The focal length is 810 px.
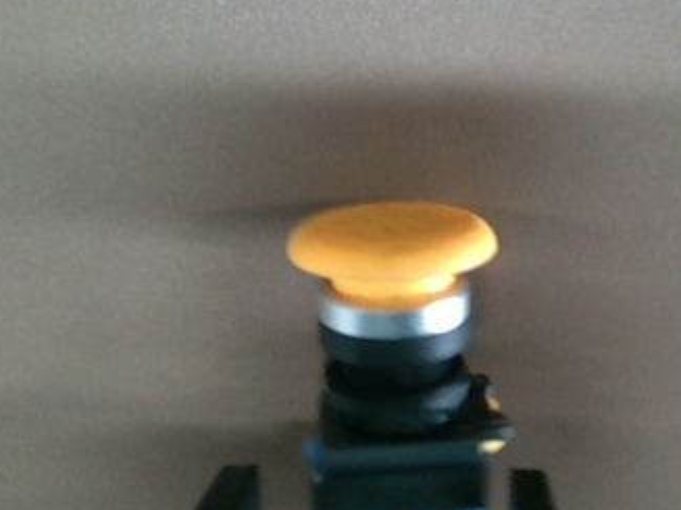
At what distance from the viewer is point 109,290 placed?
18.1 cm

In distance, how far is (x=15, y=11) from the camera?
166 mm

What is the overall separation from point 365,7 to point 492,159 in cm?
4.0

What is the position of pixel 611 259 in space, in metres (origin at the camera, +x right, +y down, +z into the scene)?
(0.059, 0.001, 0.170)

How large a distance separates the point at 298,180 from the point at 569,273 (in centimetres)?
6.2

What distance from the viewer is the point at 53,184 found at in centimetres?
17.5

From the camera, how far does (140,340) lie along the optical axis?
18.4 cm

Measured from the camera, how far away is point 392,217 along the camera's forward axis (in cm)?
15.8

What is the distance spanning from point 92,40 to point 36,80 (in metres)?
0.014

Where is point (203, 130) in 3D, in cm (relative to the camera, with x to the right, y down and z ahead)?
(-2.8, -2.6, 16.9)

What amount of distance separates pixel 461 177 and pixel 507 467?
2.73 inches

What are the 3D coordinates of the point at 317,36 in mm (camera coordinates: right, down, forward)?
(-4, -44, 162)

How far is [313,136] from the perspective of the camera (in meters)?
0.168

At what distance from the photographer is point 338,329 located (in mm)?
157

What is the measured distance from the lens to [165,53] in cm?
16.6

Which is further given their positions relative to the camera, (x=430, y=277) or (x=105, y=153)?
(x=105, y=153)

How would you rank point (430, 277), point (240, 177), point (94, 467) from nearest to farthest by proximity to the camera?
point (430, 277) < point (240, 177) < point (94, 467)

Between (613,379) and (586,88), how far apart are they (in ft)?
0.217

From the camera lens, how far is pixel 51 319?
183 millimetres

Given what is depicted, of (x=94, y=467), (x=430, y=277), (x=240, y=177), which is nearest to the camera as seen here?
(x=430, y=277)

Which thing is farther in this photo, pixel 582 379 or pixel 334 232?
pixel 582 379

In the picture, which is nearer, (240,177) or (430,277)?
(430,277)

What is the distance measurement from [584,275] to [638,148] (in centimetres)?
3.0
